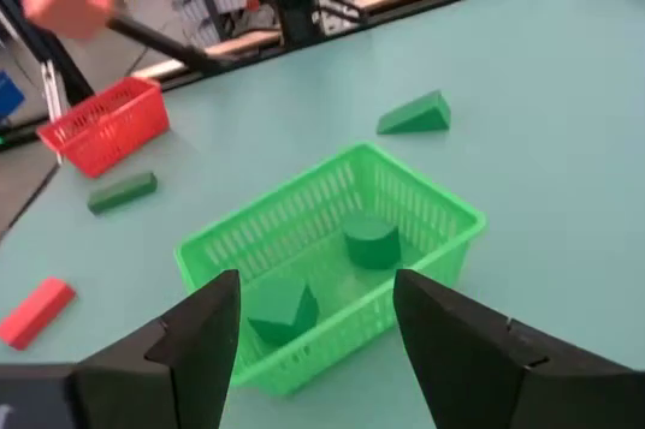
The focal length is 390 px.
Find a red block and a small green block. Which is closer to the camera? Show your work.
Red block: pixel (41, 307), depth: about 31.8 cm
Small green block: pixel (137, 186), depth: about 40.6 cm
Depths: 31.8 < 40.6
Closer: red block
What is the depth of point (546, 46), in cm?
37.3
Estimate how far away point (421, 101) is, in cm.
34.2
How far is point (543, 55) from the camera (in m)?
0.36
